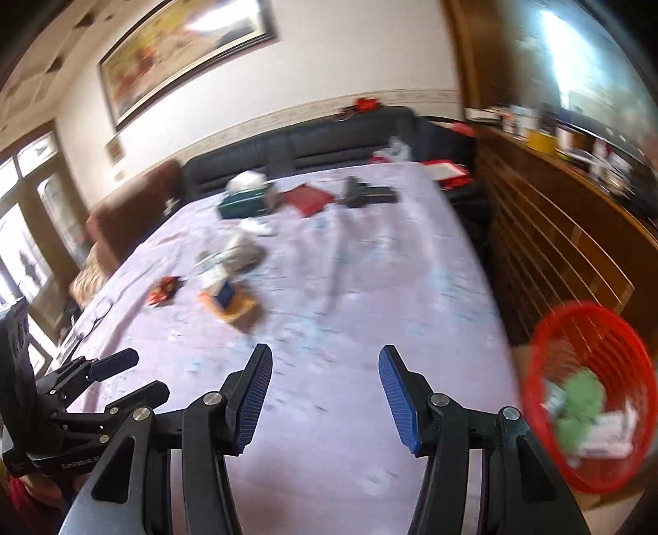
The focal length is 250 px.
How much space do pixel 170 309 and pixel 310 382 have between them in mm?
297

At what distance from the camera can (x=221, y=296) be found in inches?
11.74

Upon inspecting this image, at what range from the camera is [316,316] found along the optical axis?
304 millimetres

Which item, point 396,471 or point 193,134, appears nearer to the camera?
point 396,471

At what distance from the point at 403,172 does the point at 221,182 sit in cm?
147.3

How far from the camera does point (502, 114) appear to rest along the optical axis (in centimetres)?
61.4

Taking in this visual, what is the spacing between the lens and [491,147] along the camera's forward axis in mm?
757

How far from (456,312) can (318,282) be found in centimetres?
18.5

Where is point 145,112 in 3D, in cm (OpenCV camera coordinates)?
(-165.4, -158.4, 147.4)

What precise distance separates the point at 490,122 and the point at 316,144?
3.336ft

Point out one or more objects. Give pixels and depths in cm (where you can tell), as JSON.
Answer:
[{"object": "red basket", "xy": [592, 395]}, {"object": "small red wrapper", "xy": [165, 288], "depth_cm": 39.5}, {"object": "orange packet", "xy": [230, 305], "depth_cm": 31.3}]

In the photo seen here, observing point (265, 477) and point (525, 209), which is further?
point (525, 209)

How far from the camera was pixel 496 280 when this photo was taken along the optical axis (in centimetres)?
87.8

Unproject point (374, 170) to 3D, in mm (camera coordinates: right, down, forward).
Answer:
(138, -317, 642)

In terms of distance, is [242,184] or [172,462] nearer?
[172,462]

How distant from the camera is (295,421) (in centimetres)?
21.0

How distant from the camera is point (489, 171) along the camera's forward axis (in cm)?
83.2

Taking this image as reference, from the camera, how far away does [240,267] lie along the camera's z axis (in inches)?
16.22
